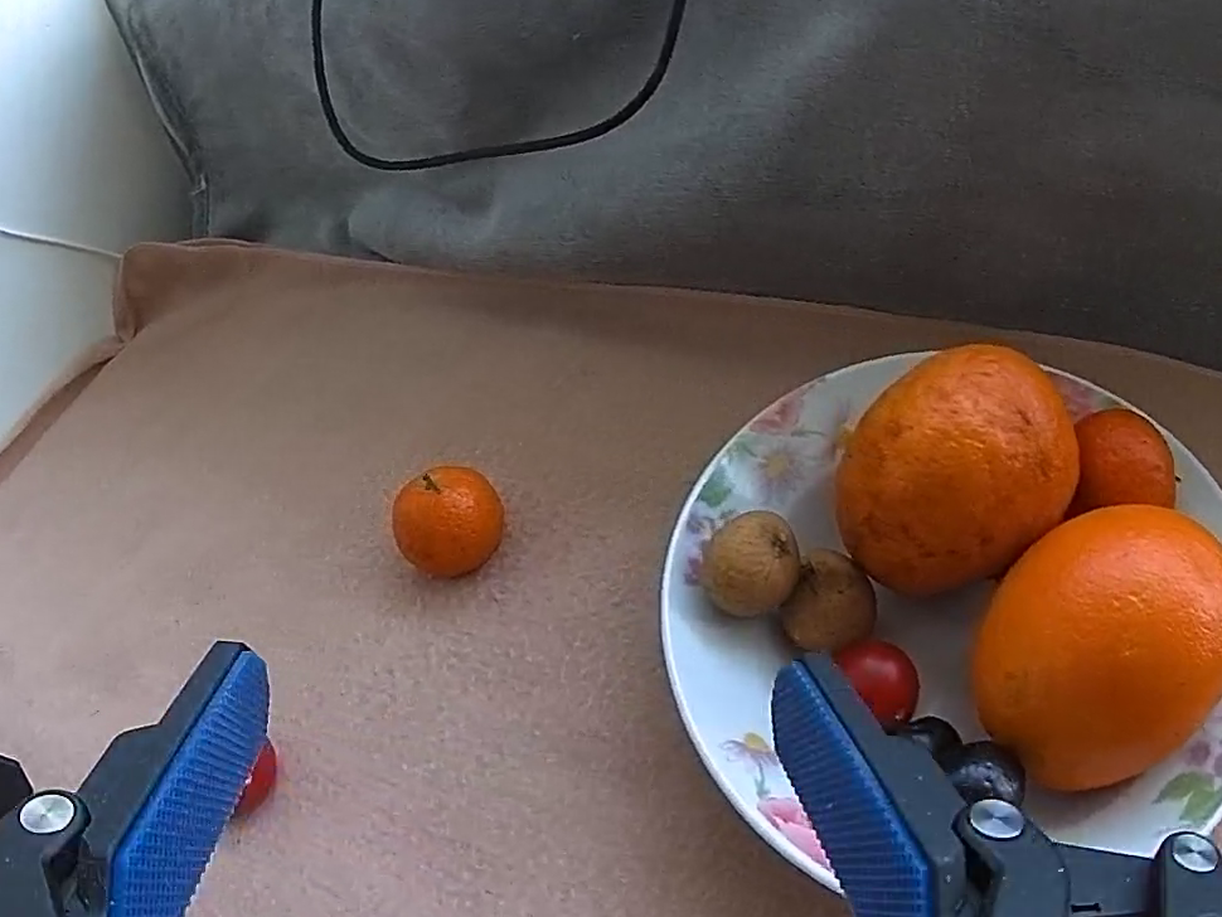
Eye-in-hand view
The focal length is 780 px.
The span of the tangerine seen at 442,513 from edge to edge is 3.6 centimeters.
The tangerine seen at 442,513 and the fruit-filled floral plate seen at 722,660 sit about 10.1 centimeters from each other.
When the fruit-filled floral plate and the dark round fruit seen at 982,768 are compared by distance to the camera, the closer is the dark round fruit.
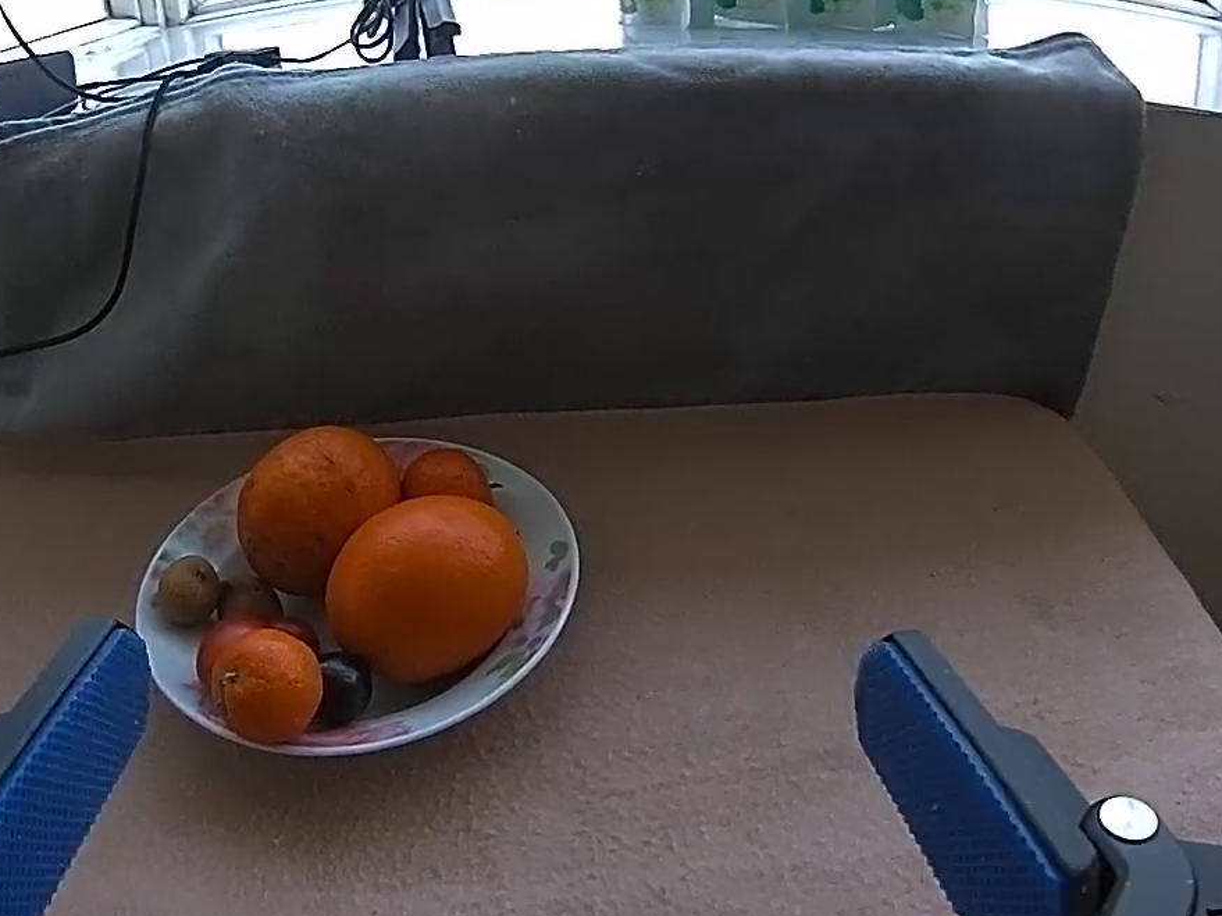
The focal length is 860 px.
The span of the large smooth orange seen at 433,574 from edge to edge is 6.2 centimeters.
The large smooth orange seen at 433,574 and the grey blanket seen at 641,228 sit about 18.6 centimeters from each other.
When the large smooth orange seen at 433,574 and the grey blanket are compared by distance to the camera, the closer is the large smooth orange.
